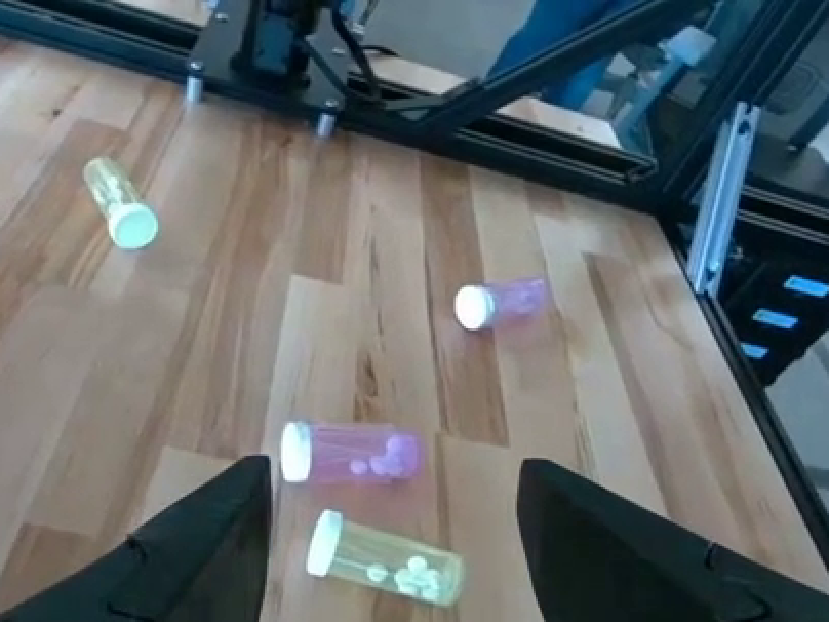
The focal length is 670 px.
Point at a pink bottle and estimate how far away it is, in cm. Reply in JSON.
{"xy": [331, 452], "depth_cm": 29.9}
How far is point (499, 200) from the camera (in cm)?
53.5
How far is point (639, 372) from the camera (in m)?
0.430
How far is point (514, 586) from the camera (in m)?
0.297
